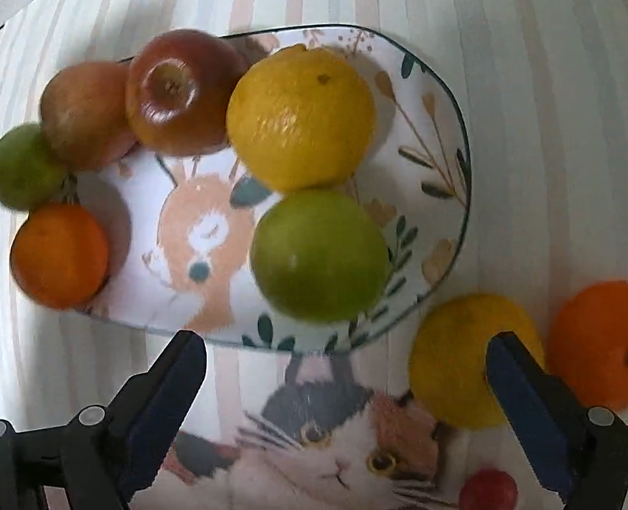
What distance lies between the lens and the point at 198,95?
15.0 centimetres

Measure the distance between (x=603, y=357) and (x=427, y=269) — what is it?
0.087m

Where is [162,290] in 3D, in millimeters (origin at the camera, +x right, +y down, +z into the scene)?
(-85, 21, 204)

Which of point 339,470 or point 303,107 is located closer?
point 303,107

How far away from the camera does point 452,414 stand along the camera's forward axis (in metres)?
0.135

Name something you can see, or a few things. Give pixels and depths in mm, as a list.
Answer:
- patterned plate (410, 106): 166 mm
- orange (60, 256): 173 mm
- yellow citrus (301, 118): 132 mm

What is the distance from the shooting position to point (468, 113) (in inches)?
6.95

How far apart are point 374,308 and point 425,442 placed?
0.272ft

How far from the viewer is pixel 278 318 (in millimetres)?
181

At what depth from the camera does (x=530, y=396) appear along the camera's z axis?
77mm

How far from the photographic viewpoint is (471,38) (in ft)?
0.575

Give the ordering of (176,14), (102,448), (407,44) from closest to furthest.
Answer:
(102,448) < (407,44) < (176,14)

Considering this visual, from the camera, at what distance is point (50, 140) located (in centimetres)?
17.1

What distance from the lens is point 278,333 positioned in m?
0.175

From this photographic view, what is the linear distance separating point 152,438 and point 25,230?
16.8 cm

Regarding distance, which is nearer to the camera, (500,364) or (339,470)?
(500,364)

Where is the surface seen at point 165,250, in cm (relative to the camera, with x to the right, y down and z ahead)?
(-8.5, -0.2, 20.9)

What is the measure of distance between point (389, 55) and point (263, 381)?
17.8 cm
